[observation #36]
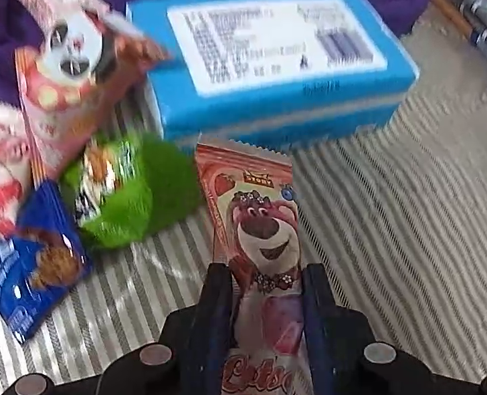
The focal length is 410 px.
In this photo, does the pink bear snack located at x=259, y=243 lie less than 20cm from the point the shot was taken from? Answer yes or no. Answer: yes
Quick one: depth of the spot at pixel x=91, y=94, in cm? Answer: about 16.8cm
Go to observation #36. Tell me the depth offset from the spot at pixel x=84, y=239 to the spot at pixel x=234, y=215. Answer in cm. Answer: about -6.0cm
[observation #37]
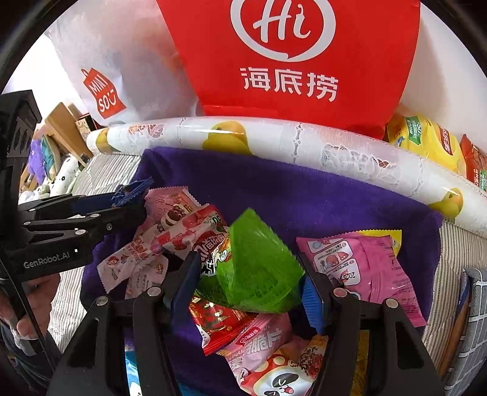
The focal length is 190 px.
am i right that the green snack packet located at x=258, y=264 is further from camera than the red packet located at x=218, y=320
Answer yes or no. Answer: no
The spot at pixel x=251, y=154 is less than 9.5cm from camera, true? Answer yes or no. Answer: no
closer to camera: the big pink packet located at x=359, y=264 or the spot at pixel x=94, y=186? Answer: the big pink packet located at x=359, y=264
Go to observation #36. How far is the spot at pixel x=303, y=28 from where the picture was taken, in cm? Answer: about 21.5cm
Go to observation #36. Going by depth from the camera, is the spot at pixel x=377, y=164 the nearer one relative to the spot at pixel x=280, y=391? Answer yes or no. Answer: no
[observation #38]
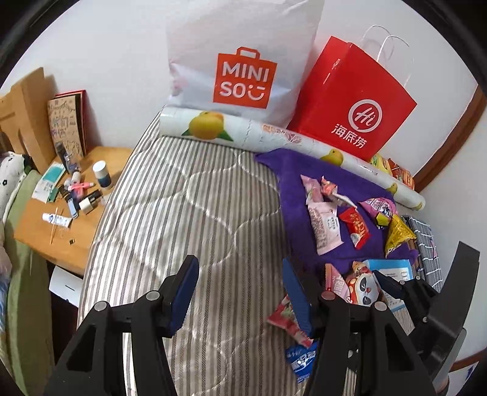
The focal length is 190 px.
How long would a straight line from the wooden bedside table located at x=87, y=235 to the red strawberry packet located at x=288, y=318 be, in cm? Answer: about 42.3cm
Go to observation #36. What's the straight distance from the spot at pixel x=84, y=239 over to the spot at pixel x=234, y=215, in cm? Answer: about 9.3cm
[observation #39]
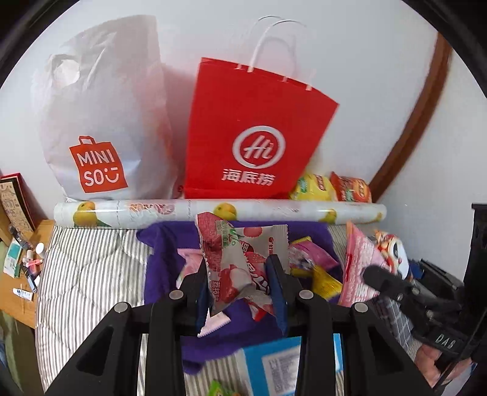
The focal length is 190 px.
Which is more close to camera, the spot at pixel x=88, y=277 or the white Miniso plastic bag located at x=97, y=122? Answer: the white Miniso plastic bag located at x=97, y=122
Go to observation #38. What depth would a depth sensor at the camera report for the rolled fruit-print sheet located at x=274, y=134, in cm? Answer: about 29.5cm
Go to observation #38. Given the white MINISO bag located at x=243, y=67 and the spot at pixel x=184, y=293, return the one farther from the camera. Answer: the white MINISO bag located at x=243, y=67
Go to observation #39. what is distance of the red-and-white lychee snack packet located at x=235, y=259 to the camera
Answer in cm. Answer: about 10.3cm
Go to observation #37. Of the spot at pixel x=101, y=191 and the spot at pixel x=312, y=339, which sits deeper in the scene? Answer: the spot at pixel x=101, y=191
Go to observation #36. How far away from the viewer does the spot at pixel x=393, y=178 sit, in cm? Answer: about 24.9cm
